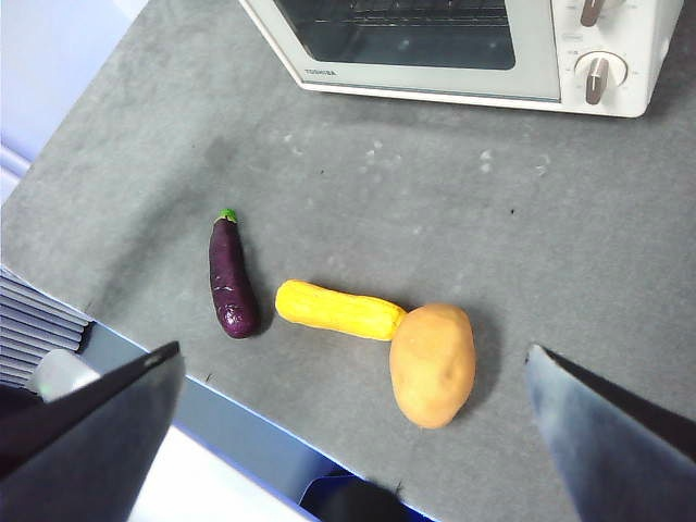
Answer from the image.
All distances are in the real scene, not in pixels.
The distance of point (x=519, y=293) from point (x=293, y=307) is about 19.7 cm.
The distance of point (x=153, y=485) from point (x=398, y=87) is about 45.7 cm.
The distance of point (x=594, y=439) from point (x=124, y=206) is about 68.1 cm.
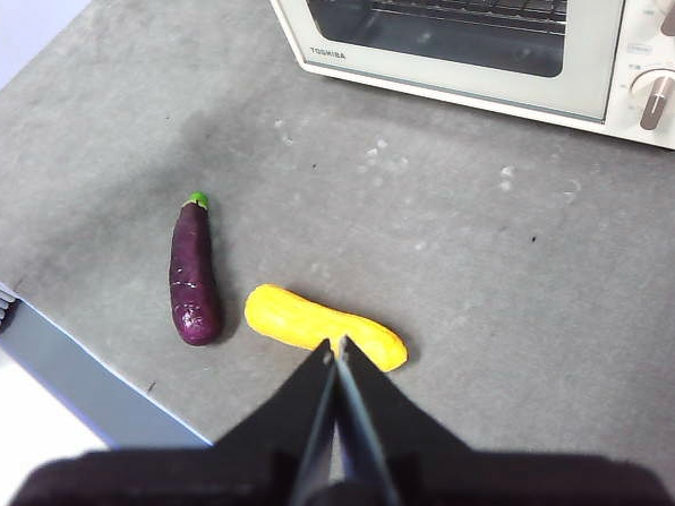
The distance of point (x=326, y=75) from point (x=518, y=351) is about 33.1 cm.
The distance of point (x=361, y=451) from point (x=96, y=120) is about 66.6 cm.
The distance of point (x=92, y=266) from point (x=52, y=291) is about 4.7 cm.
